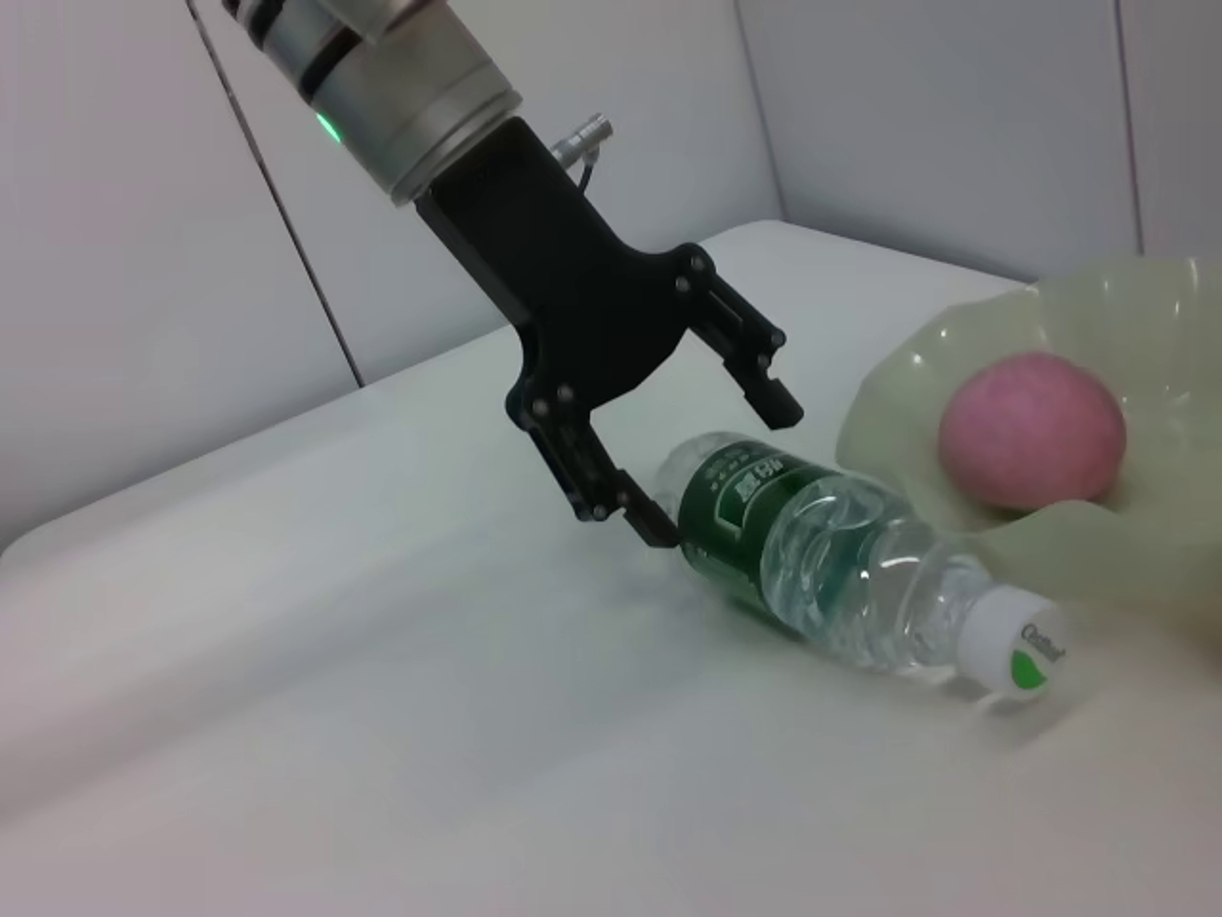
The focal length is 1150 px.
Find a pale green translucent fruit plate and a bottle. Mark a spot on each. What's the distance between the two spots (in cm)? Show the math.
Pale green translucent fruit plate: pixel (1138, 323), depth ~ 49.1 cm
Bottle: pixel (804, 539), depth ~ 39.8 cm
Gap across the image ~ 17.6 cm
Depth gap = 49.1 - 39.8 = 9.3 cm
Straight-line distance = sqrt(gap across the image**2 + depth gap**2) = sqrt(17.6**2 + 9.3**2) = 19.9 cm
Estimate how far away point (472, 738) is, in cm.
44.2
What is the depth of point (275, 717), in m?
0.494
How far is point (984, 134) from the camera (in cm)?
63.6
